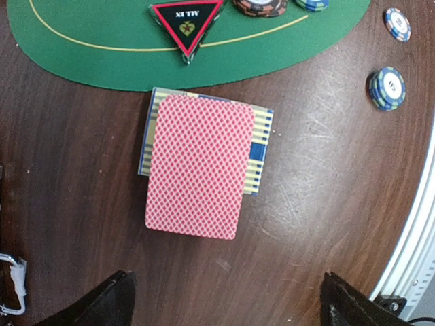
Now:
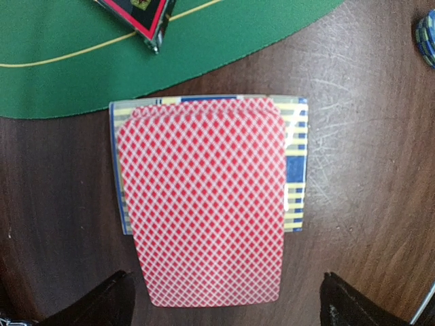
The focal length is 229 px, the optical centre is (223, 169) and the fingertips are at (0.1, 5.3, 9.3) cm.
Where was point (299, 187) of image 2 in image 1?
[259, 164]
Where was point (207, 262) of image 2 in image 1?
[189, 199]
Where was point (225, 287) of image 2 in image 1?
[196, 221]
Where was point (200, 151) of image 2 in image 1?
[201, 127]
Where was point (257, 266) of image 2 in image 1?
[220, 209]
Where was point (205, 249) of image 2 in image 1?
[190, 189]
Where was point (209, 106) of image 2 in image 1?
[214, 103]
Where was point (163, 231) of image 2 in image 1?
[167, 171]
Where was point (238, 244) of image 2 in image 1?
[211, 189]
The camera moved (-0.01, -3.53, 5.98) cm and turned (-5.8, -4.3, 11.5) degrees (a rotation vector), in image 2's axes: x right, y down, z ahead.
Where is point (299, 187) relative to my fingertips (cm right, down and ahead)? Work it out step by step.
Same point in image 1: (259, 164)
Lens distortion: small
With the camera's turn undone = (259, 164) rotated by (5.8, 4.3, -11.5) degrees = (273, 132)
Shift in y = 132 - 187 = -55 px
Pixels from centre = 132 - 169 = -37 px
Depth = (focal length * move down - pixels from centre * move ahead) / shift = (229 * (-3.53) - (-37) * 5.98) / (-55) = (-808.37 - (-221.26)) / (-55) = -587.11 / (-55) = 10.7 cm
Right of the camera ≈ 3.7 cm
Down from the camera ≈ 0.9 cm
Offset = (right, down, depth) - fingertips = (3.7, 0.9, 10.7) - (0.1, 5.3, 9.3) = (3.6, -4.4, 1.4) cm
Would closing now pinch that exact spot? no
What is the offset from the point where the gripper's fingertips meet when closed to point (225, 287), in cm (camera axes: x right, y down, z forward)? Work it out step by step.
Same point in image 1: (196, 221)
Lens distortion: too large to triangulate
Depth ≈ 9.7 cm
Right of the camera ≈ 0.1 cm
Down from the camera ≈ 5.4 cm
Offset = (right, down, depth) - fingertips = (0.1, 5.4, 9.7) - (0.1, 5.3, 9.3) = (0.0, 0.1, 0.4) cm
Would closing now pinch that exact spot? yes
